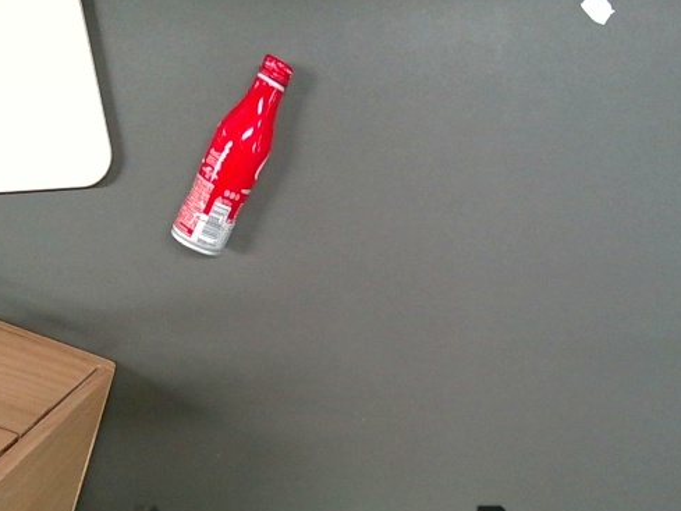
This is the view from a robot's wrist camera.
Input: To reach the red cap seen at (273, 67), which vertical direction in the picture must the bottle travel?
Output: Up
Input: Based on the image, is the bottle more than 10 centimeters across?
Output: No
